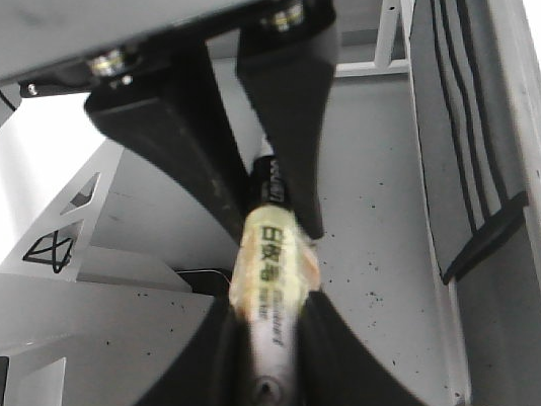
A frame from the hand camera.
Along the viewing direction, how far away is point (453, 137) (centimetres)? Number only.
52.5

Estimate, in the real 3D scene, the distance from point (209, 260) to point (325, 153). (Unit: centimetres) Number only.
38.5

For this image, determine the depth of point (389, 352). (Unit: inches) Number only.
40.4

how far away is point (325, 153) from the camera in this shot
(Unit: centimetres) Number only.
122.0

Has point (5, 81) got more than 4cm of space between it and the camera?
Yes

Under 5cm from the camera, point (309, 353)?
No

